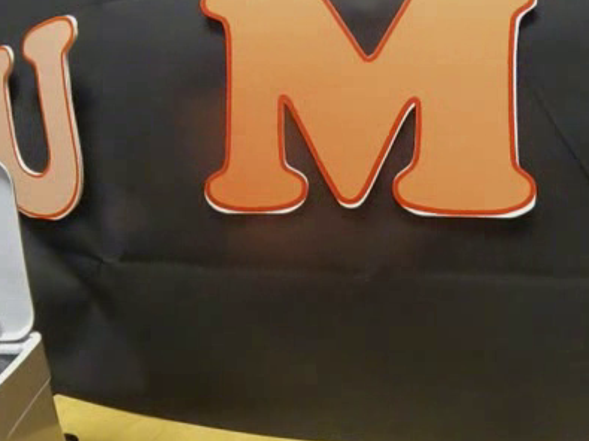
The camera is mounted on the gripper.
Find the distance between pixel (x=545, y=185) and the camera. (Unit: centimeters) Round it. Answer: ~44cm
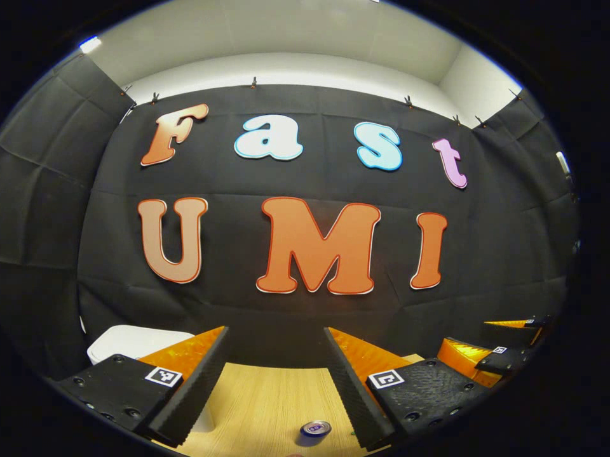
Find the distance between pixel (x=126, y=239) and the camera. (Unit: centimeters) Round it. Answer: ~60cm
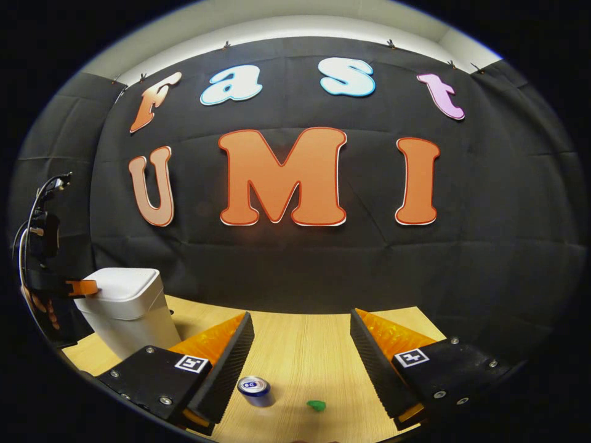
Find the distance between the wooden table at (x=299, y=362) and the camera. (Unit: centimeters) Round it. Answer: ~38cm
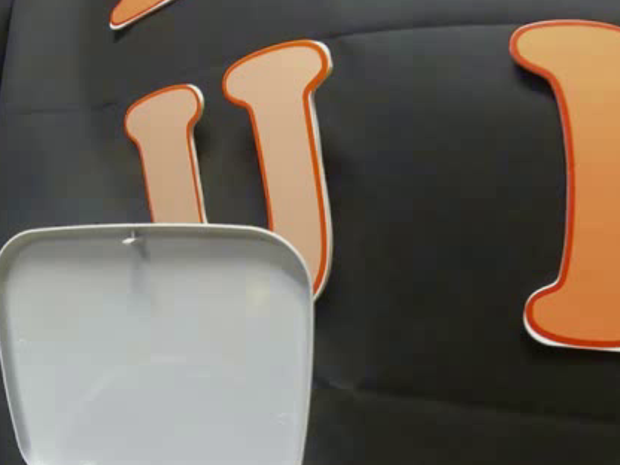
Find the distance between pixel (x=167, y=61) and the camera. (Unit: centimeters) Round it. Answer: ~56cm
